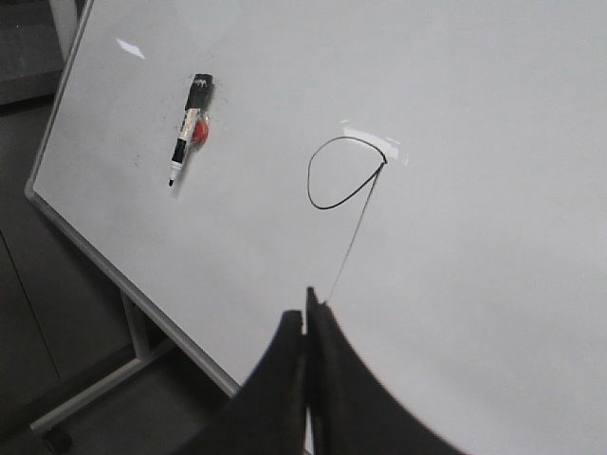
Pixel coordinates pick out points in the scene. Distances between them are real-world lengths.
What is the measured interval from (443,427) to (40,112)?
826mm

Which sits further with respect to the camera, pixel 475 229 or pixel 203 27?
pixel 203 27

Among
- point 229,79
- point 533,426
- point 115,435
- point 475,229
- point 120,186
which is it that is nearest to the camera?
point 533,426

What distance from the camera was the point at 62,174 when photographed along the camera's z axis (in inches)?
30.34

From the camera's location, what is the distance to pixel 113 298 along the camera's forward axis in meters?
1.119

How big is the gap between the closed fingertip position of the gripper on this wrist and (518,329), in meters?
0.288

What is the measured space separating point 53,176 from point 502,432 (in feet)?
2.446

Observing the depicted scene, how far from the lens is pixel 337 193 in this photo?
0.461 metres

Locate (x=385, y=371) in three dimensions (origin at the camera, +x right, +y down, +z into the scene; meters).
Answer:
(0.075, 0.136, 0.413)

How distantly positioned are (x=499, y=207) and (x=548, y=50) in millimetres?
126

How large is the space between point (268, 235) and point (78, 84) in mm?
479

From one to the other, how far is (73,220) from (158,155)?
217 millimetres

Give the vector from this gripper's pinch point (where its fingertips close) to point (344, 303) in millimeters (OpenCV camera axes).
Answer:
(39, 51, 327)

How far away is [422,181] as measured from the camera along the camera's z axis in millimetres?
411

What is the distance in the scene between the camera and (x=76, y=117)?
2.493 ft

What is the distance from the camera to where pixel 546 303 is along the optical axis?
0.342m

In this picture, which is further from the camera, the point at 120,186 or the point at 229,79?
the point at 120,186

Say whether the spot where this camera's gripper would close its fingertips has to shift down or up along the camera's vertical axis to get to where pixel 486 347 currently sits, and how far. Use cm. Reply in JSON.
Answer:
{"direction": "down", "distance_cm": 6.9}

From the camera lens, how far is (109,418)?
119.4 cm

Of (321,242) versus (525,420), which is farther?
(321,242)

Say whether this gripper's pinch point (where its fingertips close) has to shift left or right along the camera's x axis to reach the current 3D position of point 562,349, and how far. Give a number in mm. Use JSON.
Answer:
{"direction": "right", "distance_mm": 181}

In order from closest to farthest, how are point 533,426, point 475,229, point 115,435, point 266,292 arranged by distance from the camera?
point 533,426
point 475,229
point 266,292
point 115,435

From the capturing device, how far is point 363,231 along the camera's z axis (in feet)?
1.440

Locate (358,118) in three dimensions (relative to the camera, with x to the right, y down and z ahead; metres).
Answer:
(0.056, -0.095, 0.455)

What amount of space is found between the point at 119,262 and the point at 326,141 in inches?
14.21

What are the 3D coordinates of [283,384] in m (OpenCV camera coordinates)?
(-0.003, 0.028, 0.079)

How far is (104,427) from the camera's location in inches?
46.28
